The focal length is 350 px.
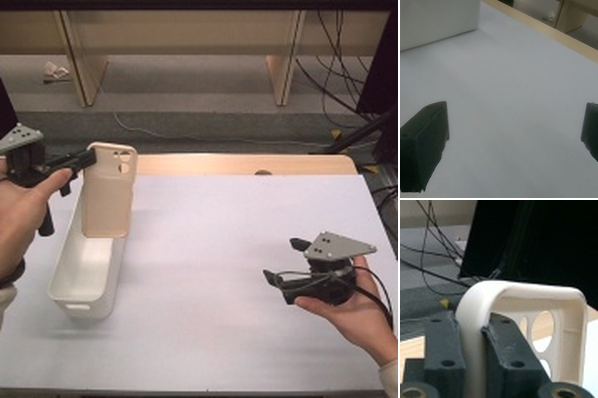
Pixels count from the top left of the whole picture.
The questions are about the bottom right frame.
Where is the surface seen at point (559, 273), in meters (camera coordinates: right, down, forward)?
(0.239, -0.102, 1.488)

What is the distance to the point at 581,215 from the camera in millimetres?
1363

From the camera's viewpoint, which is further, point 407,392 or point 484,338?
point 484,338

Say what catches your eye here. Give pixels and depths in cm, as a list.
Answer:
- case (524, 305): 14.9 cm

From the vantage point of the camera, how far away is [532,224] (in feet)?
4.948

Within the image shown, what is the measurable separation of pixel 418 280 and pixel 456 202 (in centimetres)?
50.2

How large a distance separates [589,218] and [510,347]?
1.329m

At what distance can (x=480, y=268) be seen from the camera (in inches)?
67.34

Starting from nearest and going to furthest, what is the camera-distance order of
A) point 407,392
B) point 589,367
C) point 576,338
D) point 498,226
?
point 407,392 < point 576,338 < point 589,367 < point 498,226

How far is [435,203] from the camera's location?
1.737 meters

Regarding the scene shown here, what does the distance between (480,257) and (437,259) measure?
0.682m

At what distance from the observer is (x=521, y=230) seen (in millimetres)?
1537

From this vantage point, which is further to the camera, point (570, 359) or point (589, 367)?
point (589, 367)

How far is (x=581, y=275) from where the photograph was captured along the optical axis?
1407 millimetres

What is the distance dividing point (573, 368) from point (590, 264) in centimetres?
123.4

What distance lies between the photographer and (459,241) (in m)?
1.998

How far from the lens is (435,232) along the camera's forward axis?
229.9 centimetres

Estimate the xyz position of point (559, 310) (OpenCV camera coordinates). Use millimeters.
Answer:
(28, 6, 174)
